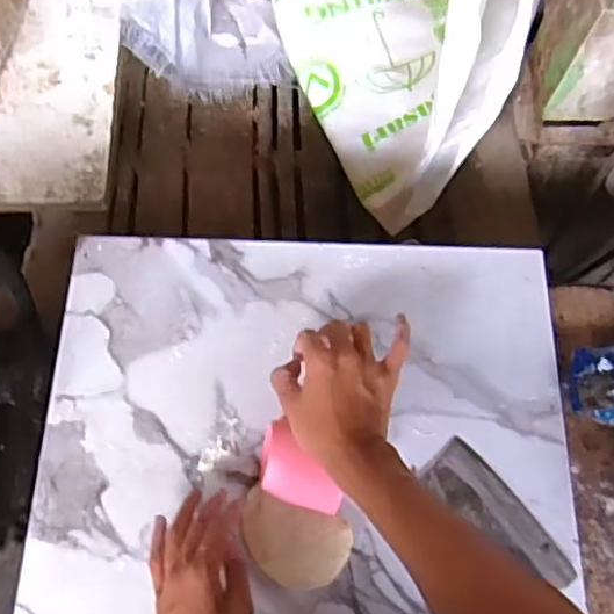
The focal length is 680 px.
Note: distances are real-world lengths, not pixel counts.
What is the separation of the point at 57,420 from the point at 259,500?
0.21 metres

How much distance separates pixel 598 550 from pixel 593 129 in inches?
25.62

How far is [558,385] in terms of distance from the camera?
678 millimetres

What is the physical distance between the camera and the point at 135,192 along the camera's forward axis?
118.7cm

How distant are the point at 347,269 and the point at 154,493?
0.960 feet

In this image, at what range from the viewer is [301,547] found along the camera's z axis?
23.70 inches

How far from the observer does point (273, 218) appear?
118.4 centimetres

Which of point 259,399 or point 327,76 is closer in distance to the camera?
point 259,399

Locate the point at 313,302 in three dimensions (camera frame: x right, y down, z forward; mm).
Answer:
(7, -5, 702)

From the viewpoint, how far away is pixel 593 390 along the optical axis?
664mm

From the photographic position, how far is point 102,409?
656 millimetres

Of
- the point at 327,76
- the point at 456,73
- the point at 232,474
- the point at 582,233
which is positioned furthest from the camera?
the point at 582,233

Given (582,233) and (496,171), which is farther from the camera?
(582,233)

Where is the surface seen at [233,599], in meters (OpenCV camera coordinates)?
(-0.055, 0.220, 0.515)

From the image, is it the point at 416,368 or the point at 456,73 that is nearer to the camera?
the point at 416,368

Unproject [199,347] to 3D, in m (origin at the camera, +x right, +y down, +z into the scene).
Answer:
(-0.108, 0.040, 0.680)

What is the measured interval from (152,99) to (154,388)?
0.76 meters

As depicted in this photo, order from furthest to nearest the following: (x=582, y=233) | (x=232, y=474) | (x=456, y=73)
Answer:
(x=582, y=233) > (x=456, y=73) > (x=232, y=474)

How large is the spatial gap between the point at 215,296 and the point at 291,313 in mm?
81

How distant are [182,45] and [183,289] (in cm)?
69.6

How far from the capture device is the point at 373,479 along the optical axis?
0.52 meters

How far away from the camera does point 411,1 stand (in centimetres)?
114.0

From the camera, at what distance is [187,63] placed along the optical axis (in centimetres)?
124.0
